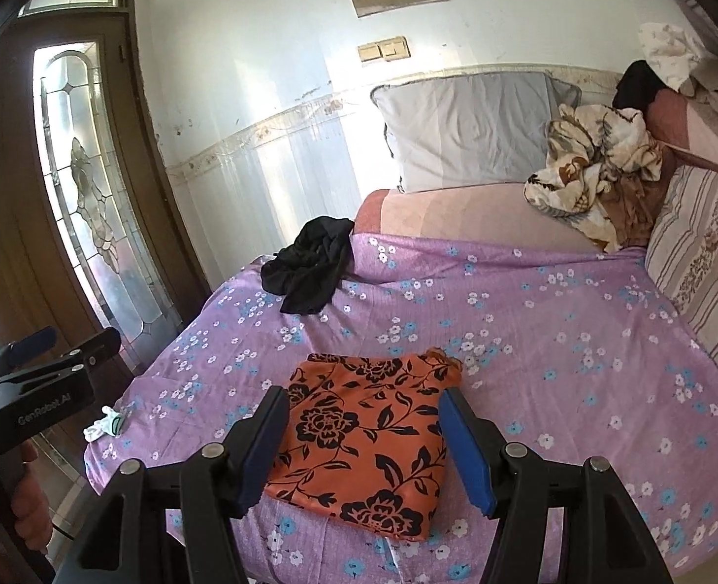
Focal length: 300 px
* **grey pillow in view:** Yep
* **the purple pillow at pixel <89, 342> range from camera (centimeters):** No purple pillow in this image
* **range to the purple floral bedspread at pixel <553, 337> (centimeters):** 47
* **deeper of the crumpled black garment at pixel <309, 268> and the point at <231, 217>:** point at <231, 217>
